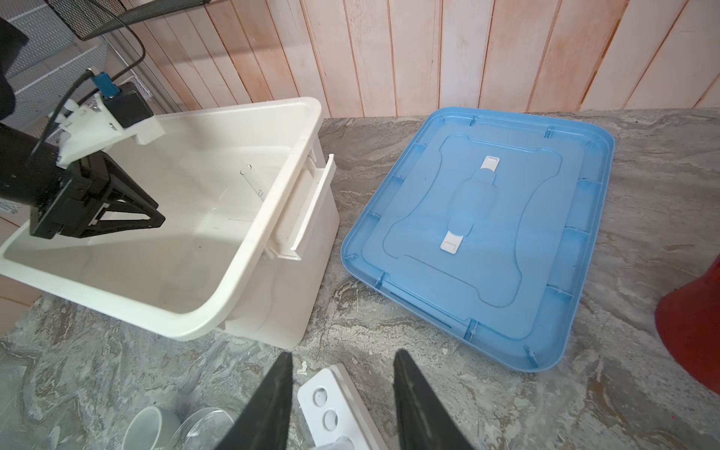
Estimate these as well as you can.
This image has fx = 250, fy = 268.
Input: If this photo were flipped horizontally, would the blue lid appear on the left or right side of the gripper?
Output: left
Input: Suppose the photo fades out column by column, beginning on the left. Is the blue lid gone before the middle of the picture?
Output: no
